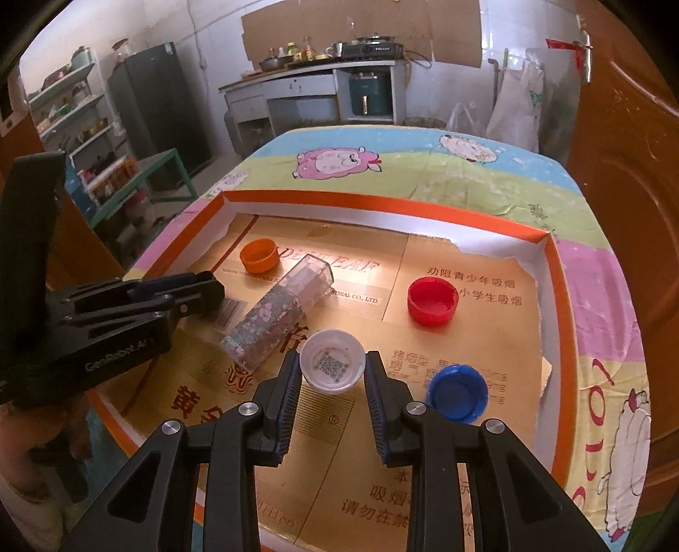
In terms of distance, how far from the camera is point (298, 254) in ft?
0.67

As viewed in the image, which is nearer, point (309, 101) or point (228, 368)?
point (228, 368)

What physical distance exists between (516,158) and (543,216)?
163mm

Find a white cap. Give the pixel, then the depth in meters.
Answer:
(332, 366), 0.123 meters

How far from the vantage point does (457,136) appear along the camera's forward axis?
346mm

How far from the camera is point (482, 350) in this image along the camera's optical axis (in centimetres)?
12.8

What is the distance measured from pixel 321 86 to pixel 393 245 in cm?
151.5

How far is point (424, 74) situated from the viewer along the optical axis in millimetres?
1207

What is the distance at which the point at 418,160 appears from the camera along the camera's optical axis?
29.0 cm

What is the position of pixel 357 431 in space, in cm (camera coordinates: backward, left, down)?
(-11.7, -1.1, 7.0)

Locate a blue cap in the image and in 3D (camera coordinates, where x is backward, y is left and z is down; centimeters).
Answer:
(457, 393), at (-11.1, -6.0, 5.0)

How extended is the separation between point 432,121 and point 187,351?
189.0 cm

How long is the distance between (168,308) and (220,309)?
59 millimetres

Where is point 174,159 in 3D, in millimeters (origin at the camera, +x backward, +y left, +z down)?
(-1141, 906, -745)

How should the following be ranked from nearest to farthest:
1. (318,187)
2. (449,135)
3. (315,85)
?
1. (318,187)
2. (449,135)
3. (315,85)

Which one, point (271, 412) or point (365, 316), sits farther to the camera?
point (365, 316)

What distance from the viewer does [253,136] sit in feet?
5.50

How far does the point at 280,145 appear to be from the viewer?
1.318 ft

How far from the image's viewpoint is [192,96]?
177.9 cm
